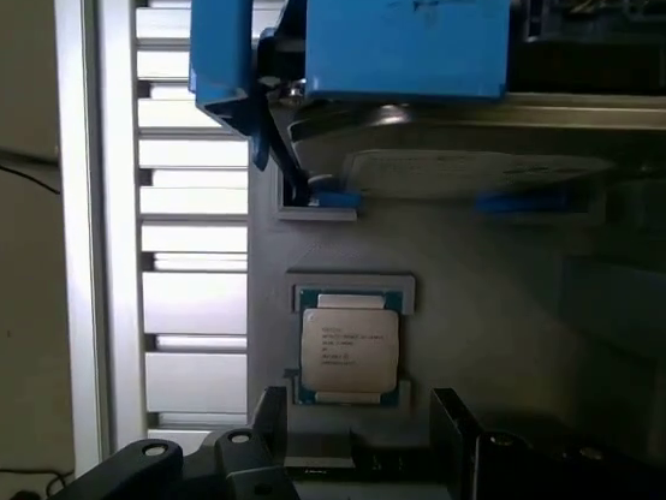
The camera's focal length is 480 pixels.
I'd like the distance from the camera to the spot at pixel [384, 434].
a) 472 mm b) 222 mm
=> b
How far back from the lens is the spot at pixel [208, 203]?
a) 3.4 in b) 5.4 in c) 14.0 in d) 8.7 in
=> d
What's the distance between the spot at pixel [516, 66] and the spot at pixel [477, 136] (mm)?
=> 15 mm
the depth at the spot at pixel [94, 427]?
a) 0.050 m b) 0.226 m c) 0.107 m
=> b
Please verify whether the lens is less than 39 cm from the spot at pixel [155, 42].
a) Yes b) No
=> a
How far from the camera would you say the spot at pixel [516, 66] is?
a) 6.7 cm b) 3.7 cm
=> a
